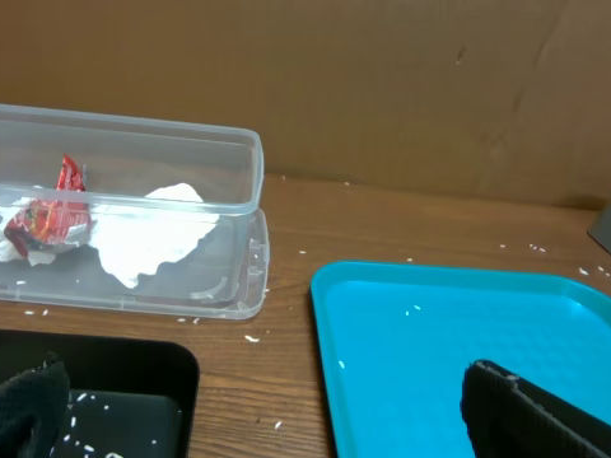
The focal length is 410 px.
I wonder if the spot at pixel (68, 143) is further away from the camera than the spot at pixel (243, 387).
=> yes
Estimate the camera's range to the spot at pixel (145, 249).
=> 0.310 m
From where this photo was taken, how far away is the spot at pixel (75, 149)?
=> 0.431 m
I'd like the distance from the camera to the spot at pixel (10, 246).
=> 0.332 m
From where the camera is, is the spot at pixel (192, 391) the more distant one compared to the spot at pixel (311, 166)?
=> no
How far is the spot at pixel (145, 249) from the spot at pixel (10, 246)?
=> 0.131 m
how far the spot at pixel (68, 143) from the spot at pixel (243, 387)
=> 0.328 m
